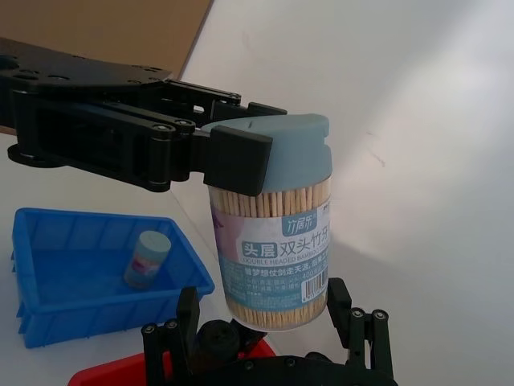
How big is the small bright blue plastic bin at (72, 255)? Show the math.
Physical span ≈ 24.3 cm
Edge pixels: (17, 278), (205, 267)
Span in pixels = √((205 − 17)² + (278 − 267)²) = 188 px
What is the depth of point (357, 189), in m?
0.469
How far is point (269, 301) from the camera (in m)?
0.139
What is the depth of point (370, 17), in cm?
47.9
